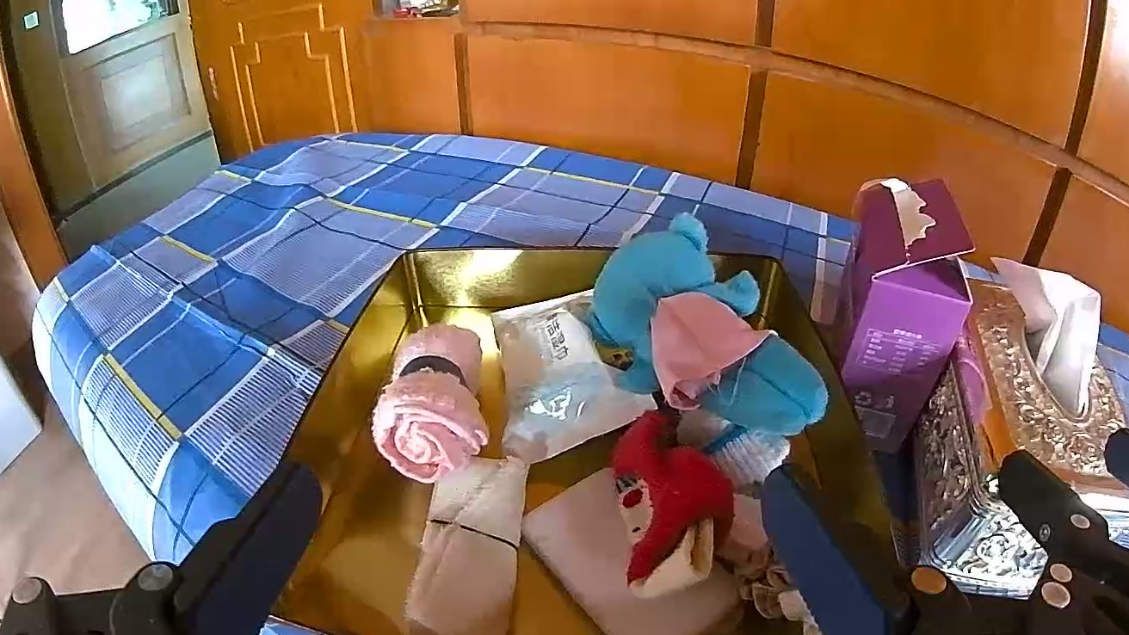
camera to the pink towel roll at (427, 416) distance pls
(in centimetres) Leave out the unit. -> 21.9
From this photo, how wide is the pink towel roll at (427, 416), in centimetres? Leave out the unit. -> 4.8
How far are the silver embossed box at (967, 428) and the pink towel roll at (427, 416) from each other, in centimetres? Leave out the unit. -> 24.8
